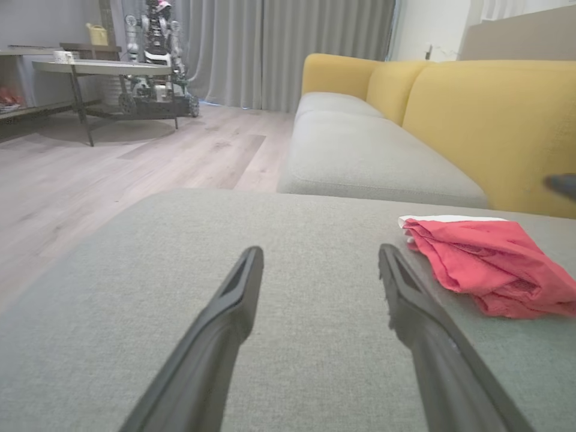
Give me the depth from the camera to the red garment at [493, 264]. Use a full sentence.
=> The red garment at [493, 264] is at a depth of 28.2 centimeters.
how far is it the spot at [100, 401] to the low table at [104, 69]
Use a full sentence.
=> The spot at [100, 401] and the low table at [104, 69] are 219.3 centimeters apart.
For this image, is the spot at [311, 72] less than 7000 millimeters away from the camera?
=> Yes
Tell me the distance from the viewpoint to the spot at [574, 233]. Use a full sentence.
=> Measured from the camera, the spot at [574, 233] is 45.3 centimeters away.
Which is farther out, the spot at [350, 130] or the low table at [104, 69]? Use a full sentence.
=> Checking the spot at [350, 130] against the low table at [104, 69], the farther from the camera turns out to be the low table at [104, 69].
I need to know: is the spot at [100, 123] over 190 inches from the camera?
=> No
